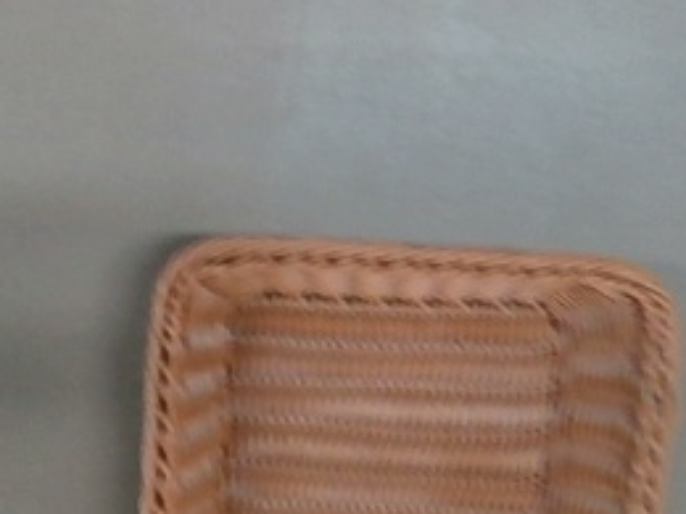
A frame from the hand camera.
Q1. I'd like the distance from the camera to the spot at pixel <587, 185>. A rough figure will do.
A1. 54 centimetres

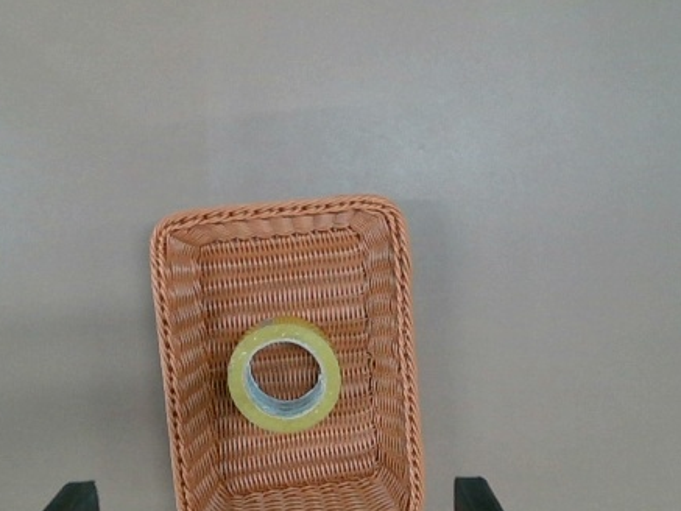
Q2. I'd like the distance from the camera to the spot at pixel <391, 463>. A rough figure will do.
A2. 63 centimetres

